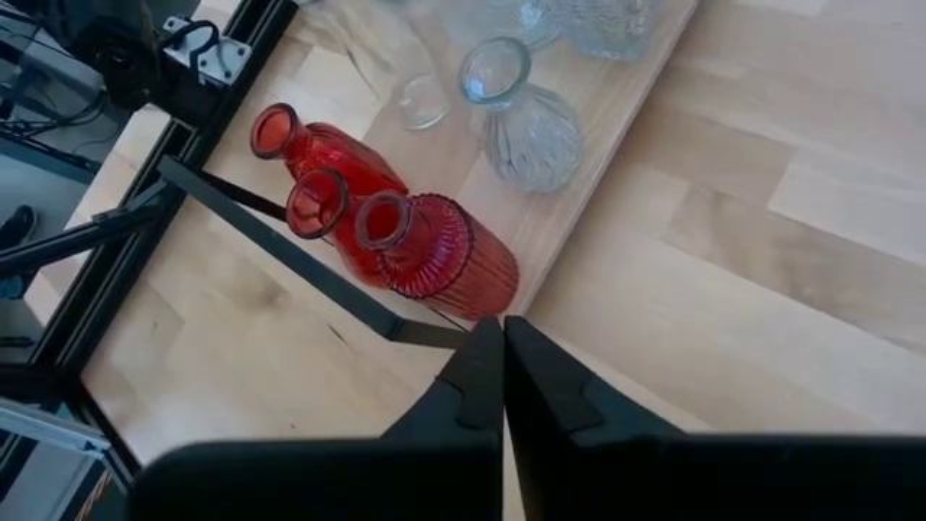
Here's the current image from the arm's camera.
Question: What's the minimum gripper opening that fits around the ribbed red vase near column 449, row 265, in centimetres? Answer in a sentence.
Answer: I'd estimate 5.5 centimetres.

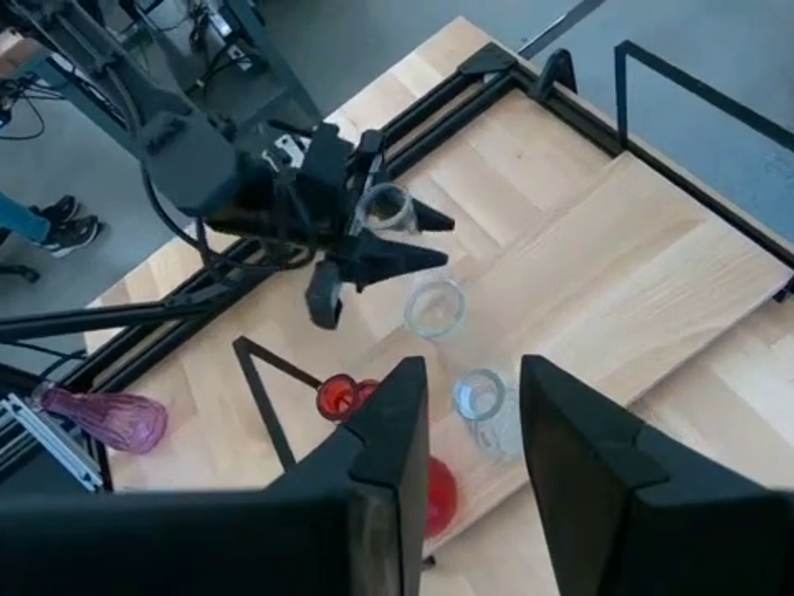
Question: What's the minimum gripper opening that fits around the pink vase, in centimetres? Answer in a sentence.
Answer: I'd estimate 5.0 centimetres.

